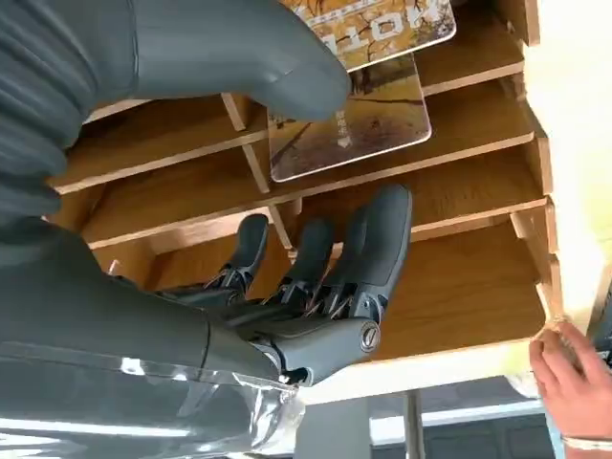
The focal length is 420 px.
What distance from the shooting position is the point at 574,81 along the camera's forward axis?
0.221 metres

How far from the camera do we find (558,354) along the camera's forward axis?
0.398m

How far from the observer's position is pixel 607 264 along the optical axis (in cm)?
35.2

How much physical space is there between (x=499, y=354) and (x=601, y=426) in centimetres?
13.4

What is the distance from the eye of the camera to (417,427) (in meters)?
1.412

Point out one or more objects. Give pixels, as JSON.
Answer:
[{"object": "yellow-brown card", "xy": [358, 120]}]

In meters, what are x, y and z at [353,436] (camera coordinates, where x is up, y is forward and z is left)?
(-0.553, 1.088, -0.127)

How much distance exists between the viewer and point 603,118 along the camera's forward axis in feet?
0.778

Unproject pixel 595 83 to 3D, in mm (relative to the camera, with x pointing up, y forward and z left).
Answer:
(83, 220, -164)

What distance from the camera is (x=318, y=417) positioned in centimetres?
114.3

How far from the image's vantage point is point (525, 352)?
0.502 metres

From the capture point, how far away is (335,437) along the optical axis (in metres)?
1.095
